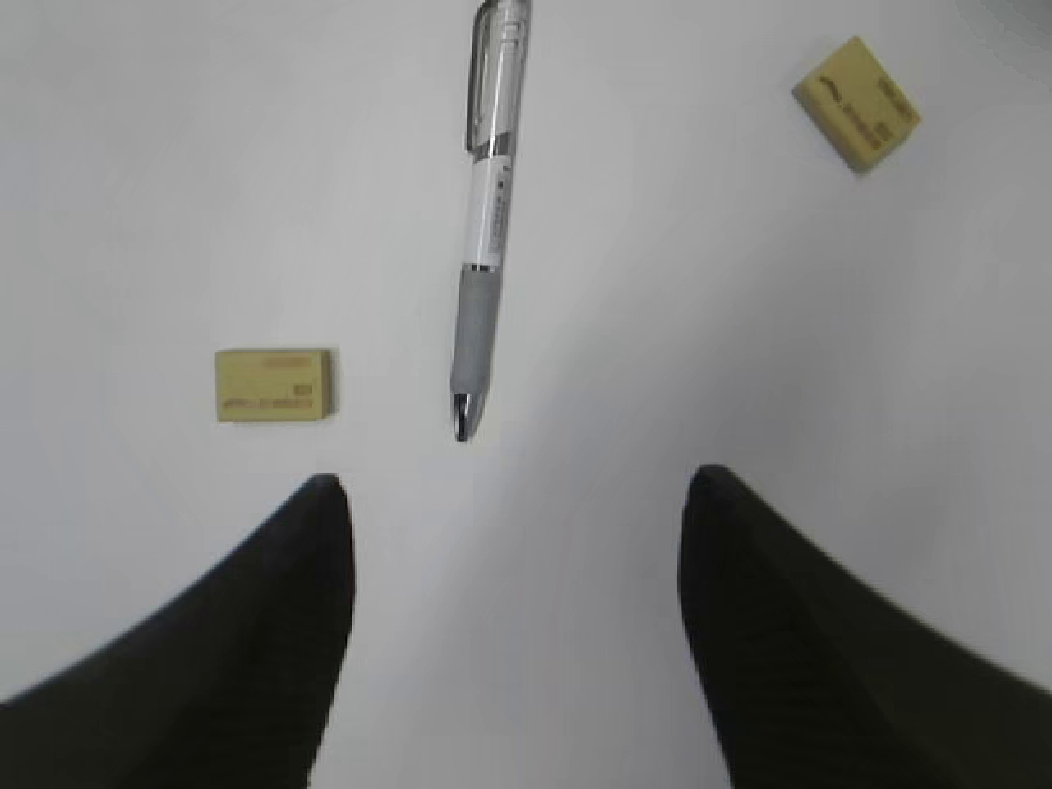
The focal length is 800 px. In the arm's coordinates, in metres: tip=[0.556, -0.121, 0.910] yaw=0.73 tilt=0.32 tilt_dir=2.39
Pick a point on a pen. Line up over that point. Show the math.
Pen: at (510, 32)
Where the gripper would land: (526, 395)
Gap right in the image ≈ -0.004 m
Gap up in the image ≈ 0.111 m
Image right, in the arm's axes = (cos(yaw), sin(yaw)) = (cos(0.73), sin(0.73)) = (0.745, 0.667)
Image up, in the arm's axes = (-sin(yaw), cos(yaw)) = (-0.667, 0.745)
Move = gap right * image right + gap up * image up = -0.004 * (0.745, 0.667) + 0.111 * (-0.667, 0.745) = (-0.077, 0.080) m
Target = tip + move = (0.556, -0.121) + (-0.077, 0.080) = (0.479, -0.041) m
Distance to move = sqrt((-0.077)^2 + 0.080^2) = 0.111 m
Lined up before the move (within 0.02 m)? 0.111 >= 0.02, so no
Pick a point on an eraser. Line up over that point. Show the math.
Eraser: at (848, 94)
Where the gripper would land: (526, 395)
Gap right in the image ≈ 0.097 m
Gap up in the image ≈ 0.092 m
Image right, in the arm's axes = (cos(yaw), sin(yaw)) = (cos(0.73), sin(0.73)) = (0.745, 0.667)
Image up, in the arm's axes = (-sin(yaw), cos(yaw)) = (-0.667, 0.745)
Move = gap right * image right + gap up * image up = 0.097 * (0.745, 0.667) + 0.092 * (-0.667, 0.745) = (0.011, 0.133) m
Target = tip + move = (0.556, -0.121) + (0.011, 0.133) = (0.567, 0.012) m
Distance to move = sqrt(0.011^2 + 0.133^2) = 0.133 m
Lined up before the move (within 0.02 m)? 0.133 >= 0.02, so no
